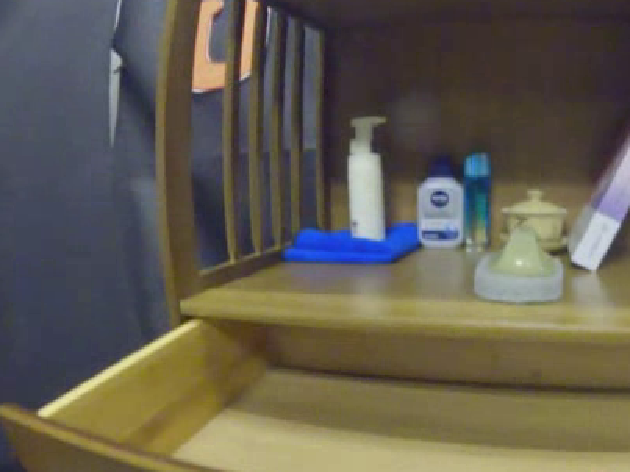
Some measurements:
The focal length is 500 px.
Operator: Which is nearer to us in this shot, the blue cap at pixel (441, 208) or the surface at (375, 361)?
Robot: The surface at (375, 361)
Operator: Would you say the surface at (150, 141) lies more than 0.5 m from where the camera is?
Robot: Yes
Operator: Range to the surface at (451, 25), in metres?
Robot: About 0.641 m
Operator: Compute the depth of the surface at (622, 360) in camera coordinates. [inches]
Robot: About 15.0 in
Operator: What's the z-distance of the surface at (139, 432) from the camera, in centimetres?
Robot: About 34.4 cm
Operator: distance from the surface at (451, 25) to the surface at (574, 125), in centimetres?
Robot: About 24.0 cm
